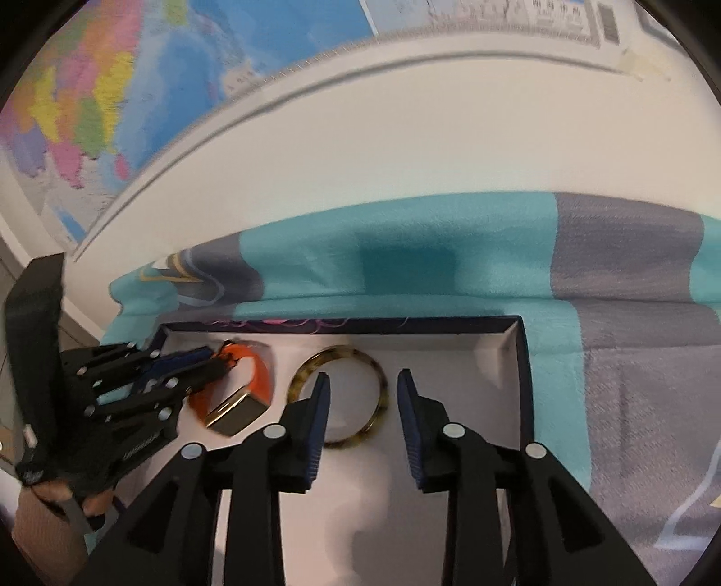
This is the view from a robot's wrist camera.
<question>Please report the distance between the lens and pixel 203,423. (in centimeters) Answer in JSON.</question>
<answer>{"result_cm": 14.4}</answer>
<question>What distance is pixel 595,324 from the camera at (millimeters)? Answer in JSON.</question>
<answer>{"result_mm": 118}</answer>
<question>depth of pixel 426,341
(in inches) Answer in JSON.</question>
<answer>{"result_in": 5.7}</answer>
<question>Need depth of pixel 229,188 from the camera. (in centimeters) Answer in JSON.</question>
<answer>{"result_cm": 19.9}</answer>
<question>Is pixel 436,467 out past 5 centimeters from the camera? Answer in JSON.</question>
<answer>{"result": true}</answer>
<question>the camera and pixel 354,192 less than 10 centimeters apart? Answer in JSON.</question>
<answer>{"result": false}</answer>
